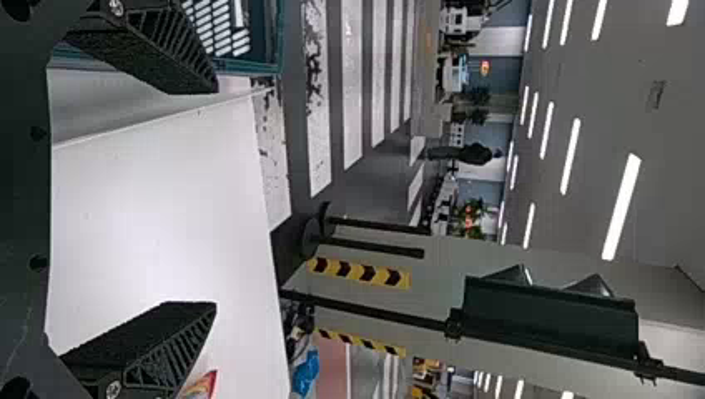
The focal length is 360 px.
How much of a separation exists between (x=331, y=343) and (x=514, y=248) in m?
1.75

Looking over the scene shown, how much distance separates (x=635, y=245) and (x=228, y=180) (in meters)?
3.99

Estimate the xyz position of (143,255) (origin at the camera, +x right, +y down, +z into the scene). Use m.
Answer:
(-0.270, 0.074, 0.463)

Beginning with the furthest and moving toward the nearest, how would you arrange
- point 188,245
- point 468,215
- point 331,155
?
point 468,215
point 331,155
point 188,245

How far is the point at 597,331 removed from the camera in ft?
5.15

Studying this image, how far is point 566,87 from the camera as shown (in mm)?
6760

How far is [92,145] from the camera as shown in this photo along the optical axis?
387 millimetres

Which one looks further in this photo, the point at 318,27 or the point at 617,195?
the point at 617,195

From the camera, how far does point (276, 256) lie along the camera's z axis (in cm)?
237.1

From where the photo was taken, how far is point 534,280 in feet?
8.38

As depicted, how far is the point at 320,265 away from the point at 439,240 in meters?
1.07

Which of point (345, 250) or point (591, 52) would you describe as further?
point (591, 52)

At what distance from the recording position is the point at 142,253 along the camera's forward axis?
0.46 metres

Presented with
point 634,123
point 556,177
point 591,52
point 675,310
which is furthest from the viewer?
point 556,177

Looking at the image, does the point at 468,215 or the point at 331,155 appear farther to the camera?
the point at 468,215

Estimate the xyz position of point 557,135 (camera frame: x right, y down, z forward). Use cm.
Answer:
(395.4, -120.3, 690.8)

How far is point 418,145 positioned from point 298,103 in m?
5.57

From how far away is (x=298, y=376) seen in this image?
9.121 feet

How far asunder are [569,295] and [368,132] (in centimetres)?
282.8

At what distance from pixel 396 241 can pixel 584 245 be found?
3058 mm

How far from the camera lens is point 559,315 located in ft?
5.30

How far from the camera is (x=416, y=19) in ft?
19.67

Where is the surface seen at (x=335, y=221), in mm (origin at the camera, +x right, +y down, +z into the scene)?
(-151, 208, 3100)
